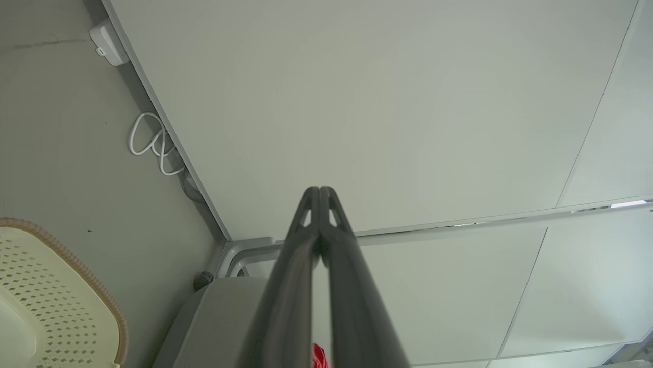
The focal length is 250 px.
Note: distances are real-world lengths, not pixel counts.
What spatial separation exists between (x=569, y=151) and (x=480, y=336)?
1.07 m

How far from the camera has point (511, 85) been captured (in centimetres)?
62.9

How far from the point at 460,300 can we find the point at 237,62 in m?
1.28

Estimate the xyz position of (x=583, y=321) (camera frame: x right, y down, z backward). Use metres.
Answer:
(1.295, 0.731, -1.185)

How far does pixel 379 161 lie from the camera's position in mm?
756

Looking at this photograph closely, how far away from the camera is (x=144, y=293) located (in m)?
0.62

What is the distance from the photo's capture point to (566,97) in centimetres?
64.1

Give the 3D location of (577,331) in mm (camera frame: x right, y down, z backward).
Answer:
(1323, 816, -1241)

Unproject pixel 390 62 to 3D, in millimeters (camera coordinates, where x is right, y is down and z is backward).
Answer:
(154, -281, -605)

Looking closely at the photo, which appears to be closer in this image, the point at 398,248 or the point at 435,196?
the point at 435,196

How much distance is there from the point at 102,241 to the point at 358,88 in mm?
693

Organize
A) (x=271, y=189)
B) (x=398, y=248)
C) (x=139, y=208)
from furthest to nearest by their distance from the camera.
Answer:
(x=398, y=248), (x=271, y=189), (x=139, y=208)

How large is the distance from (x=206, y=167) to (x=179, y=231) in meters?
0.22

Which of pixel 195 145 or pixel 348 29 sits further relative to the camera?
pixel 195 145

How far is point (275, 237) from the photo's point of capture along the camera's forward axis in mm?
943

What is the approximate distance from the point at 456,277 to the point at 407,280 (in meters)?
0.20

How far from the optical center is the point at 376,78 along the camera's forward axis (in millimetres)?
625

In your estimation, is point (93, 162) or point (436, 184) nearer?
point (93, 162)

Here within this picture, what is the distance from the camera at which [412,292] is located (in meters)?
1.09

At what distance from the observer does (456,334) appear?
1.27 m

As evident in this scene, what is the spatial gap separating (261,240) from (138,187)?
0.44m

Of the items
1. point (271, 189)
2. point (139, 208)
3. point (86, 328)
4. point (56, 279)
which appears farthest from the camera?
point (271, 189)

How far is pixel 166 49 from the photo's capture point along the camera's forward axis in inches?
23.12
